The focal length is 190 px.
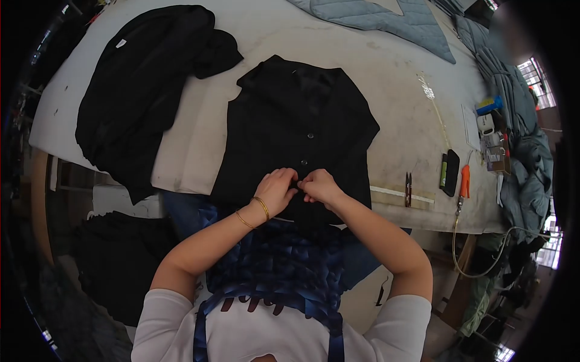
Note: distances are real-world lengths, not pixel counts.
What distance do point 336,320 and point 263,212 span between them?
0.237 metres

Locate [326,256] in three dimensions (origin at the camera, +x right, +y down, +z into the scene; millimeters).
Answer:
(116, 201, 485)

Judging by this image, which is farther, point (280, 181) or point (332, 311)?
point (280, 181)

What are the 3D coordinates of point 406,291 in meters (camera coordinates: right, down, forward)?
(0.189, 0.168, 0.208)

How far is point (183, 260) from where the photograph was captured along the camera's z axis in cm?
27.6

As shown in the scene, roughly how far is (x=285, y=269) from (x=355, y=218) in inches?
7.52

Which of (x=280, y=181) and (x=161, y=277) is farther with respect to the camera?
(x=280, y=181)

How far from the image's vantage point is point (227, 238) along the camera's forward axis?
0.330m

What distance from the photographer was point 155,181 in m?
0.411

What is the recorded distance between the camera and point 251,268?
40.0 centimetres

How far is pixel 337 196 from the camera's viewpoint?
0.334 metres

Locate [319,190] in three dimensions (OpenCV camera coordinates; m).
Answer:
(0.064, 0.012, 0.352)

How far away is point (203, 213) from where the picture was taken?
1.515ft

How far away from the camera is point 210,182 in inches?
16.75

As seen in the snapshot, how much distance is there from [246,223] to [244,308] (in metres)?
0.169

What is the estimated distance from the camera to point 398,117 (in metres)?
0.471

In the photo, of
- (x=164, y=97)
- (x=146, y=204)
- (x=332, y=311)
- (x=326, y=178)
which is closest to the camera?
(x=332, y=311)

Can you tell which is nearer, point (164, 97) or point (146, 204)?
point (164, 97)

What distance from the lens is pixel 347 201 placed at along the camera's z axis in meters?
0.322

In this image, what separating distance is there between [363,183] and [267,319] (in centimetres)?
37.3

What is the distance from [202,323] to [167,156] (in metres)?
0.405

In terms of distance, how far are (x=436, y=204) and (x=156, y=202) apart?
922 mm

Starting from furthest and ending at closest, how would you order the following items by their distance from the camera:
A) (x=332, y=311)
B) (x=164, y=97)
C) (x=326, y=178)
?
(x=164, y=97), (x=326, y=178), (x=332, y=311)
